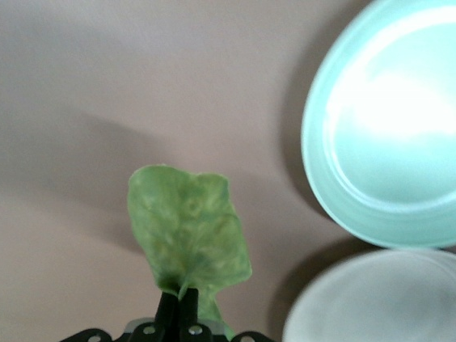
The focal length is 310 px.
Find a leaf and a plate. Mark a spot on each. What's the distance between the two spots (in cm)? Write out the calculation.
Leaf: pixel (187, 230), depth: about 15.2 cm
Plate: pixel (379, 127), depth: about 23.5 cm
Gap in the image plane: about 15.8 cm
Depth gap = 23.5 - 15.2 = 8.3 cm
Distance = sqrt(gap in the image plane^2 + depth gap^2) = sqrt(15.8^2 + 8.3^2) = 17.8 cm
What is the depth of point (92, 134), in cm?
25.7
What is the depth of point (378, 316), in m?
0.30
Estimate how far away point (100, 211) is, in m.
0.28
